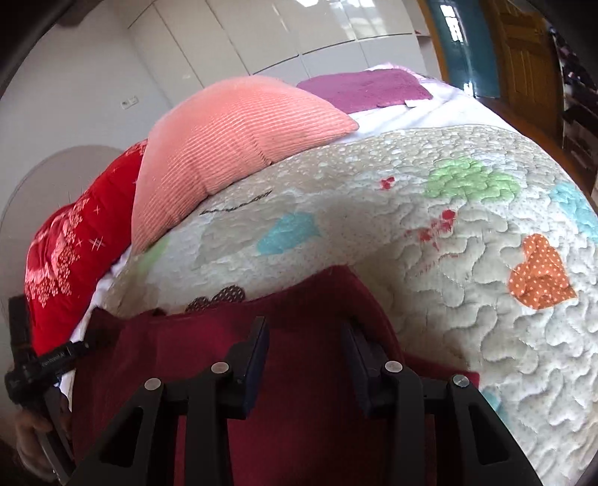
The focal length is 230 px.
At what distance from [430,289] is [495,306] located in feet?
0.142

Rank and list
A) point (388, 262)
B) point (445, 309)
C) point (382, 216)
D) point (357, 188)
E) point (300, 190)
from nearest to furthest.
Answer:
point (445, 309)
point (388, 262)
point (382, 216)
point (357, 188)
point (300, 190)

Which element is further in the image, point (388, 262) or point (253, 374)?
point (388, 262)

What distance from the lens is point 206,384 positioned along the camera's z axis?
0.219 ft

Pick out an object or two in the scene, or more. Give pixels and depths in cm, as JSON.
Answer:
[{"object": "purple cloth", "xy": [366, 90], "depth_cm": 38.8}]

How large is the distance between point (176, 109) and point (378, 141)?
0.389m

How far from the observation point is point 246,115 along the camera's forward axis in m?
0.272

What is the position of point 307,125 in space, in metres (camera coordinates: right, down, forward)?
(0.009, -0.196, 0.283)

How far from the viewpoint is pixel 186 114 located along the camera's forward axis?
0.967ft

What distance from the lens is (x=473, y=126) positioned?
0.210 m

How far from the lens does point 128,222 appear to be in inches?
16.87

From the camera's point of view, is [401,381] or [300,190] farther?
[300,190]

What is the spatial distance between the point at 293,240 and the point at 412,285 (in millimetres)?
108

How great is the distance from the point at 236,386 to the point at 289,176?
262 millimetres

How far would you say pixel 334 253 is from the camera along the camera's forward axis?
17.1 cm

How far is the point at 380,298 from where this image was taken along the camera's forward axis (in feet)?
0.437

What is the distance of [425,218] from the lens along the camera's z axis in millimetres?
150

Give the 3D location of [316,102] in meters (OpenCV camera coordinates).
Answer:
(0.023, -0.236, 0.275)
